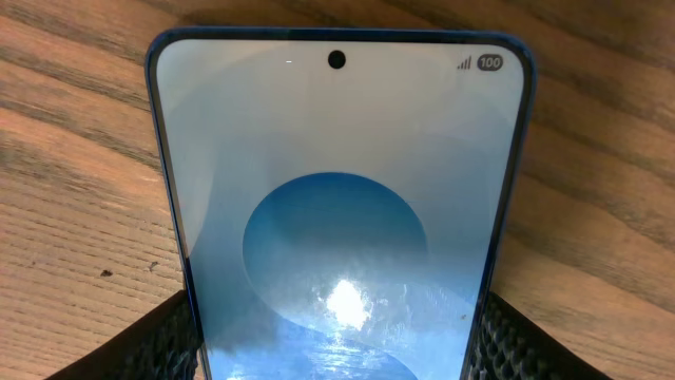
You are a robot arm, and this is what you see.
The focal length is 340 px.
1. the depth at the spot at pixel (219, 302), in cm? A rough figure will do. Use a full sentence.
The spot at pixel (219, 302) sits 8 cm from the camera.
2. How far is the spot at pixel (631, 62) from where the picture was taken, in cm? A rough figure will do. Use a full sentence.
In this image, the depth of the spot at pixel (631, 62) is roughly 7 cm.
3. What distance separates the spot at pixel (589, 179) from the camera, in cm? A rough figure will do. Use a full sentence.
In this image, the depth of the spot at pixel (589, 179) is roughly 8 cm.
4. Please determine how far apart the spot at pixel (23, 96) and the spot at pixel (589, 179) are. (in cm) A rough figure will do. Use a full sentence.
The distance of the spot at pixel (23, 96) from the spot at pixel (589, 179) is about 13 cm.
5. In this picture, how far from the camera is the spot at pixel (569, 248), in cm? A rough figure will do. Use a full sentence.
The spot at pixel (569, 248) sits 9 cm from the camera.
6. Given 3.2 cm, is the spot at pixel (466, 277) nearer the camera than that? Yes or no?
no
